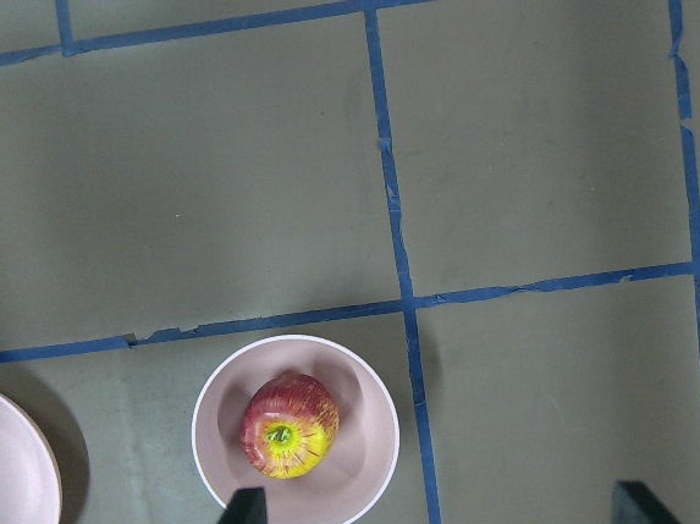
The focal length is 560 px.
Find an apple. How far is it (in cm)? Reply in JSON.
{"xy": [291, 415], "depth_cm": 40.4}
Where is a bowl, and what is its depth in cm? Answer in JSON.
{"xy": [310, 506], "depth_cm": 44.2}
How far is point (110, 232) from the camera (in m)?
0.46
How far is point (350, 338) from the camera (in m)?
0.47
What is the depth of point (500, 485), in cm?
47.4
